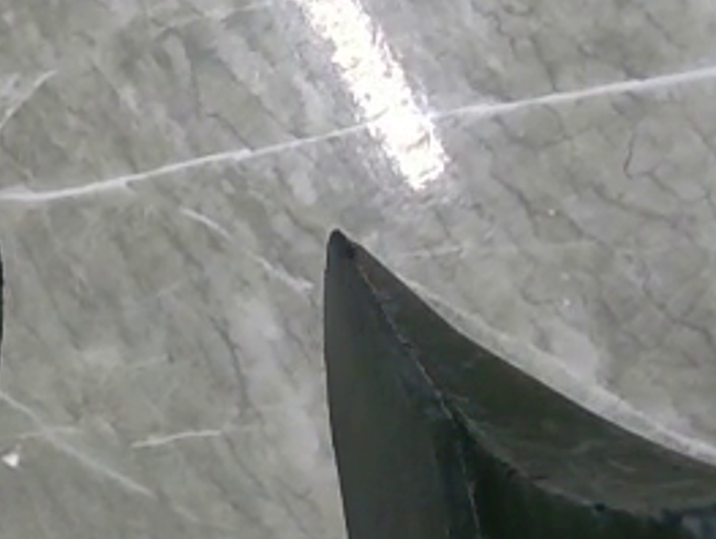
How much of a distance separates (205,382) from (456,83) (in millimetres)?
109

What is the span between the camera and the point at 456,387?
9.6 cm

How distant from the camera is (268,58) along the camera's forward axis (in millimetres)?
290

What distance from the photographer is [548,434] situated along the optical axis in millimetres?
87

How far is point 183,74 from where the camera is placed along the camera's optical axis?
0.301 m

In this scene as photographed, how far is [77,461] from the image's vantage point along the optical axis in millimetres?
326

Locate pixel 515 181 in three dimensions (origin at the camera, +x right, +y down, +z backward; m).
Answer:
(0.037, -0.022, -0.265)

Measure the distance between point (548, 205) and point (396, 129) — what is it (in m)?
0.043

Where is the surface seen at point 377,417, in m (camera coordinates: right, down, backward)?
(0.001, 0.014, -0.106)

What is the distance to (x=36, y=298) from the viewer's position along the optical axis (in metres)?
0.330

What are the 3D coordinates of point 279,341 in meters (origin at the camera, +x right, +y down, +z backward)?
(-0.022, 0.019, -0.295)

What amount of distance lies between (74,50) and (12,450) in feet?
0.422

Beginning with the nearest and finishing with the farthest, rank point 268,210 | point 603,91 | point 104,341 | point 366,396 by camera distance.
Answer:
point 366,396 < point 603,91 < point 268,210 < point 104,341

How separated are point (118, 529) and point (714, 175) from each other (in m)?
0.193

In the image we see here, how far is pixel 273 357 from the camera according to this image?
0.295 metres

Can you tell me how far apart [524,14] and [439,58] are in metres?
0.023

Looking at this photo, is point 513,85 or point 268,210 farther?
point 268,210

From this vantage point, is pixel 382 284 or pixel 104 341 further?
pixel 104 341

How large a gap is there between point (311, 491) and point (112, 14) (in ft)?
0.486

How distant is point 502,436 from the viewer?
85 mm

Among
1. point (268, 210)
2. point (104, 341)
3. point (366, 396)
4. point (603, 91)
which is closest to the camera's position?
point (366, 396)

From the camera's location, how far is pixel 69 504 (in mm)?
329
